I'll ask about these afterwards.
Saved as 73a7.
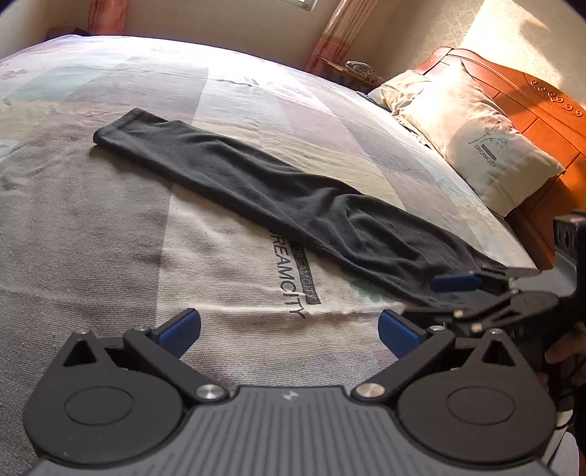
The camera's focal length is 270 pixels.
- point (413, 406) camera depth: 51mm
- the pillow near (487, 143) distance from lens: 725mm
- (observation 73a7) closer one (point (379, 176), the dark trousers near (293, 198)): the dark trousers near (293, 198)
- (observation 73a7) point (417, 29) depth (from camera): 1398mm
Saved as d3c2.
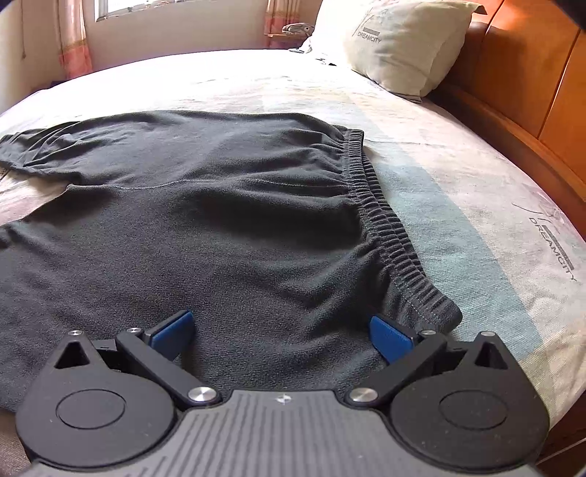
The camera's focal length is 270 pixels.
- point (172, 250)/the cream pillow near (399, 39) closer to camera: point (172, 250)
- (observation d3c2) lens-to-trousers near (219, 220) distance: 196mm
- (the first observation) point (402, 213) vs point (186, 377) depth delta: 324mm
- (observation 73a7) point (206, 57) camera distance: 726mm
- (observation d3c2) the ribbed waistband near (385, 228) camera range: 192mm
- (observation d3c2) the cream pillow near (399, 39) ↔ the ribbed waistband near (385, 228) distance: 609mm
